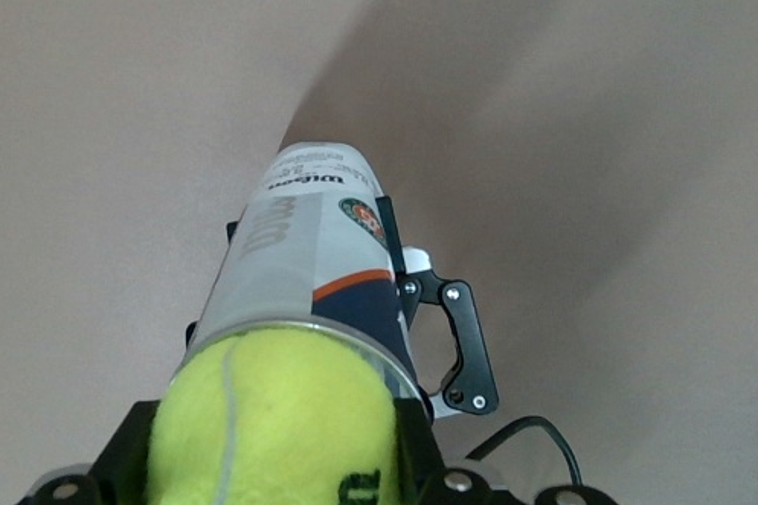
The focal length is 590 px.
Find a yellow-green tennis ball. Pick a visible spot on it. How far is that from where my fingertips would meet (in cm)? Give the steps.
Where the fingertips would meet: pixel (277, 423), depth ≈ 16.4 cm
Yellow-green tennis ball: pixel (273, 469), depth ≈ 12.2 cm
Ahead = object depth − fingertip depth = 12.2 − 16.4 = -4.2 cm
Right of the fingertips ≈ 0.2 cm
Down from the fingertips ≈ -0.6 cm
Distance = √(ahead² + right² + down²) = √((-4.2)² + 0.2² + (-0.6)²) = 4.2 cm
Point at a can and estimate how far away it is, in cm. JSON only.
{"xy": [307, 266], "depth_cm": 18.4}
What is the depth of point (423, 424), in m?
0.14
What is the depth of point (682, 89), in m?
0.31
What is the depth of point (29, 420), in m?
0.48
